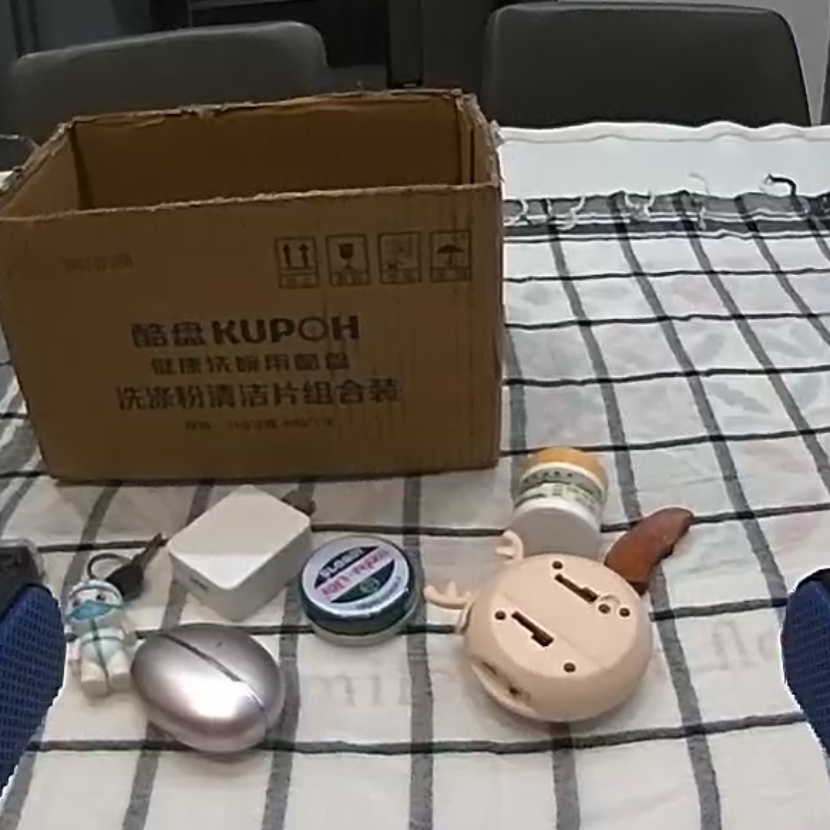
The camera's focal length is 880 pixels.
**Question:** Would the white charger mostly fit inside a crop of the image's left half?
**Answer:** yes

**Question:** If the image were mirrored left to right before planning, on which side, right or left, would the astronaut keychain appear?
**Answer:** right

**Question:** Working rightmost-first in the camera view, which should be grasped before the other, the cream deer-shaped toy or the white charger?
**Answer:** the cream deer-shaped toy

**Question:** Which direction, left or right as seen in the image, should the cream deer-shaped toy be nudged to get it closer to the astronaut keychain?
**Answer:** left

**Question:** Moving the open cardboard box near (265,316) the least distance sideways to touch a side border, which border, left or right, would it touch?
**Answer:** left

